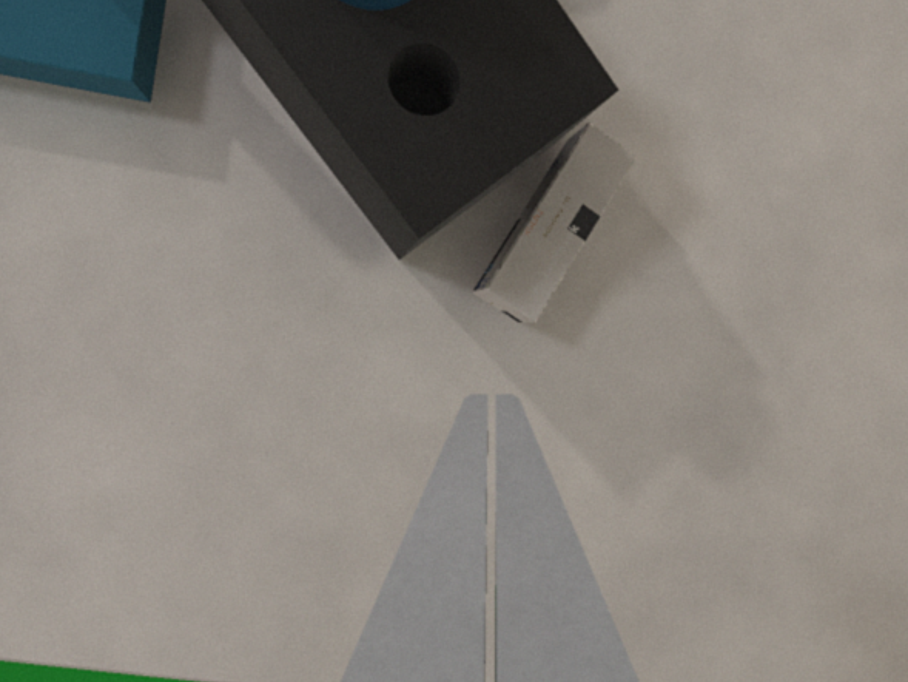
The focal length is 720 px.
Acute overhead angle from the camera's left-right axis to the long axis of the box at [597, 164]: 58°
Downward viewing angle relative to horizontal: 81°
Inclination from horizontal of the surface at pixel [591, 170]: 0°
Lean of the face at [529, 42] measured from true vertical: 90°
